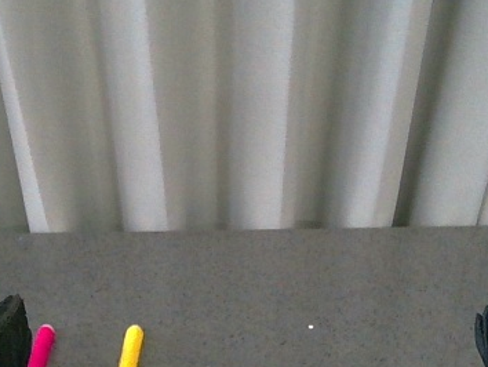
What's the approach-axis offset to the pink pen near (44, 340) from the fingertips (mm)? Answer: 284 millimetres
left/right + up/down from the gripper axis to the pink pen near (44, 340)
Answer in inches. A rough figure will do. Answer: 6 inches to the left and 12 inches down
